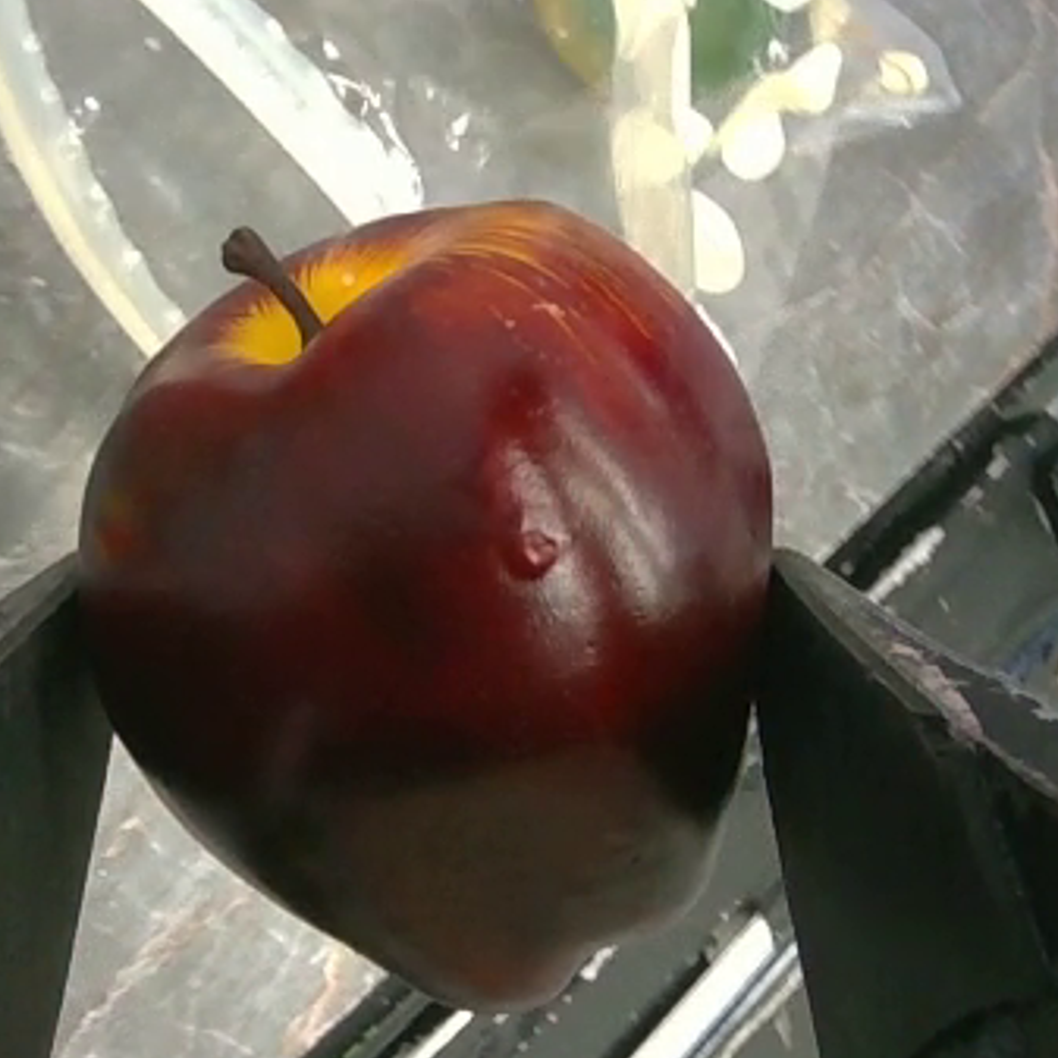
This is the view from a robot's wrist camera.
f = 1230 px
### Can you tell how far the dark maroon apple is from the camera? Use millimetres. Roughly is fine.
102 millimeters.

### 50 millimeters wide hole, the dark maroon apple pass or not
No.

